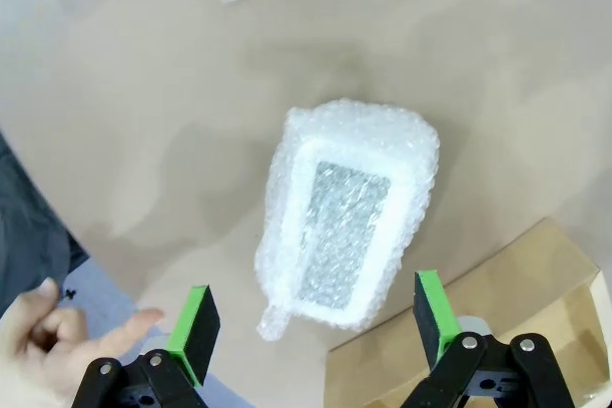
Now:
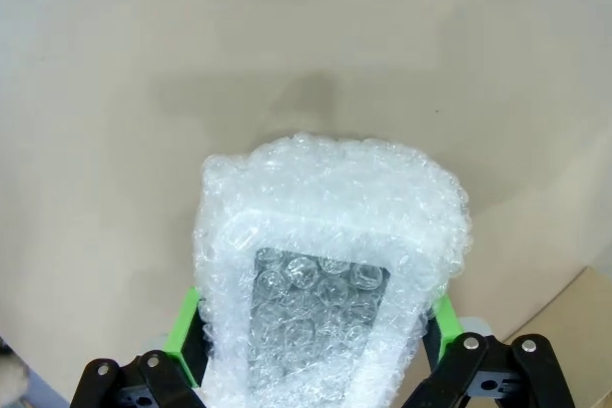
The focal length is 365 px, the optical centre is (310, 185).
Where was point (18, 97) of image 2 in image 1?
[125, 75]
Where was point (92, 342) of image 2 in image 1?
[166, 246]
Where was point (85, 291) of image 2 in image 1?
[167, 206]
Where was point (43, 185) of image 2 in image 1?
[143, 134]
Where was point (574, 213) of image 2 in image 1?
[527, 168]
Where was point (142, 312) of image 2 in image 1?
[207, 220]
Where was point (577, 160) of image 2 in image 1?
[527, 127]
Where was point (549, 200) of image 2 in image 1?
[502, 156]
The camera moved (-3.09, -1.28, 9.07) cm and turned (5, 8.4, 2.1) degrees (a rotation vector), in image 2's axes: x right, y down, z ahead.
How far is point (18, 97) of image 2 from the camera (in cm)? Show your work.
In image 1: (125, 75)
Lens distortion: too large to triangulate
Depth by eye ≈ 14.1 cm
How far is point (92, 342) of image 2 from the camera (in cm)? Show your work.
In image 1: (166, 246)
Lens distortion: too large to triangulate
Depth by eye ≈ 18.2 cm
